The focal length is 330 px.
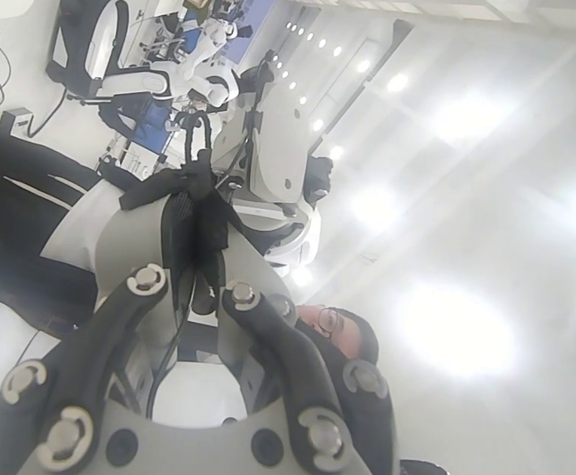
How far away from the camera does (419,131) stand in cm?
576.3

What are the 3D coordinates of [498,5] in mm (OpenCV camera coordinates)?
(2560, -3004, 4879)

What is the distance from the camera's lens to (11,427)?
56 mm

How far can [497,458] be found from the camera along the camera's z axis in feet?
16.974

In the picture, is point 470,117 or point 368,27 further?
point 368,27

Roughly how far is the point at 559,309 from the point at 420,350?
162.3 cm

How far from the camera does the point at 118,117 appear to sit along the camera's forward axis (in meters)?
2.744

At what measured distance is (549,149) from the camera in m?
4.767

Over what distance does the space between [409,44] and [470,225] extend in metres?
3.408

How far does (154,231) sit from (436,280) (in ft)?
18.481

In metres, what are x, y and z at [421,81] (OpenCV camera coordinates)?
(2.021, -2.568, 5.947)

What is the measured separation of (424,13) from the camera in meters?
5.990

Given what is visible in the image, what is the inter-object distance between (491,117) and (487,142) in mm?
332

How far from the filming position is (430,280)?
5411 mm

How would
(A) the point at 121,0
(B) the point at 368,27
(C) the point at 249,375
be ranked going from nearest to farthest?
(C) the point at 249,375 → (A) the point at 121,0 → (B) the point at 368,27

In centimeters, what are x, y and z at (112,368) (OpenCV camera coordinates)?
(-4.0, 3.0, 7.2)

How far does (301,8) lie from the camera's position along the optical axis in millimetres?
6444

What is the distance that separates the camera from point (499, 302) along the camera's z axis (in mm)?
5118

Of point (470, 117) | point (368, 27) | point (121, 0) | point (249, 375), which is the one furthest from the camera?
point (368, 27)

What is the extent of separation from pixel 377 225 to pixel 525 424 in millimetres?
2841

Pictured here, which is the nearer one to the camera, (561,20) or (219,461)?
(219,461)

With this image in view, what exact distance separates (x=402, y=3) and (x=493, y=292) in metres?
4.609

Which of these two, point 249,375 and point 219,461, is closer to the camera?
point 219,461
